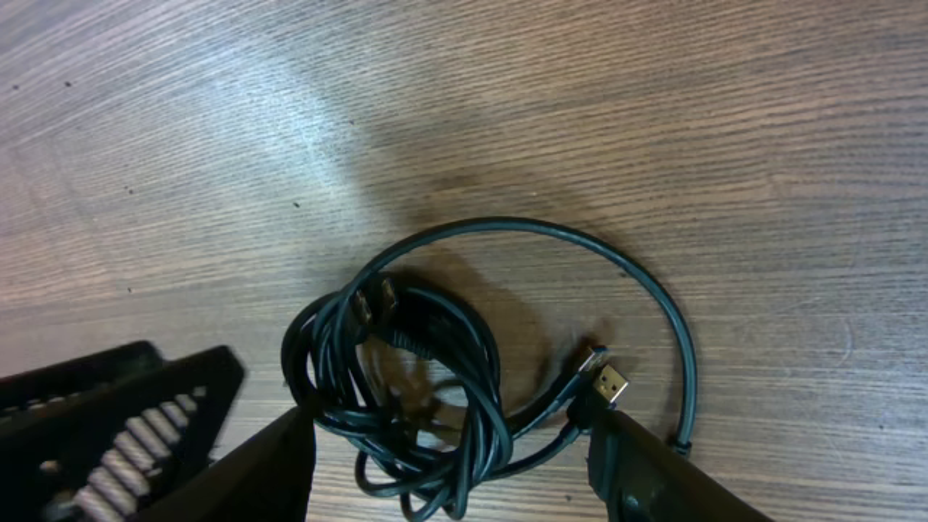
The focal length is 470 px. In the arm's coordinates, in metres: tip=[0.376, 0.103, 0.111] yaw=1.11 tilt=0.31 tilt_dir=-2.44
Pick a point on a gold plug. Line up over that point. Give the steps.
Gold plug: at (611, 384)
Where the gripper would land: (539, 260)
Error right in the picture ≈ 0.036 m
Error up in the picture ≈ -0.052 m
Picture right, in the arm's axes = (cos(yaw), sin(yaw)) = (cos(1.11), sin(1.11)) = (0.445, 0.896)
Picture up, in the arm's axes = (-sin(yaw), cos(yaw)) = (-0.896, 0.445)
Move = error right × picture right + error up × picture up = 0.036 × (0.445, 0.896) + (-0.052) × (-0.896, 0.445) = (0.063, 0.009) m
Target = tip + move = (0.376, 0.103) + (0.063, 0.009) = (0.439, 0.112) m
Distance to move = √(0.063² + 0.009²) = 0.064 m
Lined up before the move (within 0.02 m)? 0.064 ≥ 0.02, so no
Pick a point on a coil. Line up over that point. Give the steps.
Coil: at (415, 370)
Where the gripper would land: (539, 260)
Error right in the picture ≈ -0.061 m
Error up in the picture ≈ -0.066 m
Picture right, in the arm's axes = (cos(yaw), sin(yaw)) = (cos(1.11), sin(1.11)) = (0.445, 0.896)
Picture up, in the arm's axes = (-sin(yaw), cos(yaw)) = (-0.896, 0.445)
Move = error right × picture right + error up × picture up = -0.061 × (0.445, 0.896) + (-0.066) × (-0.896, 0.445) = (0.032, -0.084) m
Target = tip + move = (0.376, 0.103) + (0.032, -0.084) = (0.408, 0.019) m
Distance to move = √(0.032² + (-0.084)²) = 0.090 m
Lined up before the move (within 0.02 m)? 0.090 ≥ 0.02, so no
